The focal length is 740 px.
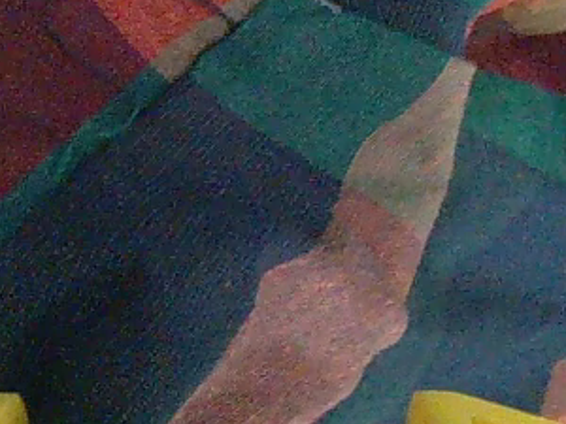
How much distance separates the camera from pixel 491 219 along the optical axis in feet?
0.759

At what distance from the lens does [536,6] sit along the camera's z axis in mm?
228

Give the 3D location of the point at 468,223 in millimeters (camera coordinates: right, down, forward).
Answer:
(55, 3, 228)

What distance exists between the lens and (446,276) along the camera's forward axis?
0.780ft

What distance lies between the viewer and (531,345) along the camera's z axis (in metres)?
0.280

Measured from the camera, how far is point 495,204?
0.229 m

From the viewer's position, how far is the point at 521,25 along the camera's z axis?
0.238 metres

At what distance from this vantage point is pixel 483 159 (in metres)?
0.221

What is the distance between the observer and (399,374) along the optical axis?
0.253m

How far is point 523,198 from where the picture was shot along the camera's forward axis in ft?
0.769

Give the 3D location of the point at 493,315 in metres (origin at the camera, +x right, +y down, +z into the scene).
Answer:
(0.069, 0.034, 0.259)
